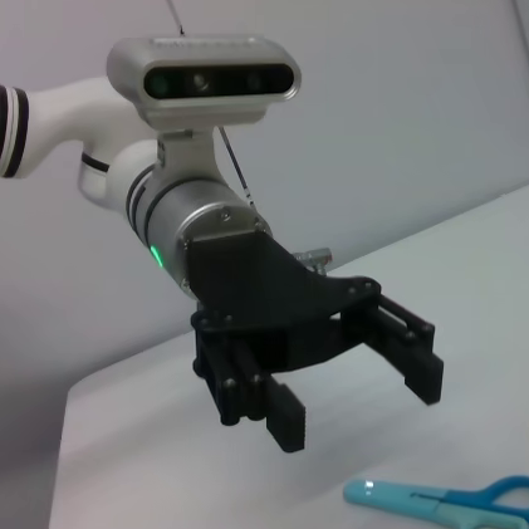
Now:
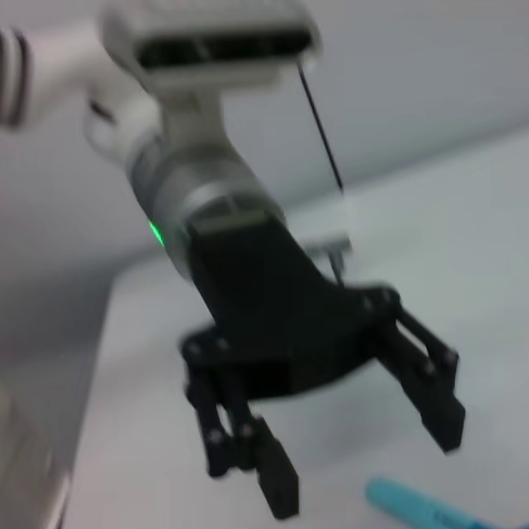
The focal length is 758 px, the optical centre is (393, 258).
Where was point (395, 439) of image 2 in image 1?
[366, 451]
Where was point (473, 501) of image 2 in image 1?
[444, 481]
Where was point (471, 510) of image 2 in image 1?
[444, 487]
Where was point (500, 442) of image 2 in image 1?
[464, 435]
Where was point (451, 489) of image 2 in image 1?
[424, 476]
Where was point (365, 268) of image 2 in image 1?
hidden
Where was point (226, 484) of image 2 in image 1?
[206, 515]
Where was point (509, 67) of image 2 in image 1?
[433, 167]
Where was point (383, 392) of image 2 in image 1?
[351, 421]
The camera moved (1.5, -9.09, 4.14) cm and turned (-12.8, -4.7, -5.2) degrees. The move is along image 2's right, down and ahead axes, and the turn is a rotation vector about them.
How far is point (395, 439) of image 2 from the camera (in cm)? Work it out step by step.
In image 1: (366, 451)
Lens distortion: small
Corrected for the turn = (366, 451) rotated by (12.8, 4.7, 5.2) degrees = (419, 277)
Shift in y = 277 − 439 = -162 px
Pixels from centre = 277 − 258 = 19 px
Depth = (focal length × move down − pixels from centre × move ahead) ÷ shift = (758 × (-9.09) − 19 × 4.14) ÷ (-162) = (-6890.22 − 78.66) ÷ (-162) = -6968.88 ÷ (-162) = 43.0 cm
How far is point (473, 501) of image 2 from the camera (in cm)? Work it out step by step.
In image 1: (444, 481)
Lens distortion: small
Corrected for the turn = (444, 481) rotated by (12.8, 4.7, 5.2) degrees = (492, 313)
Shift in y = 313 − 501 = -188 px
Pixels from centre = 313 − 258 = 55 px
Depth = (focal length × move down − pixels from centre × move ahead) ÷ shift = (758 × (-9.09) − 55 × 4.14) ÷ (-188) = (-6890.22 − 227.7) ÷ (-188) = -7117.92 ÷ (-188) = 37.9 cm
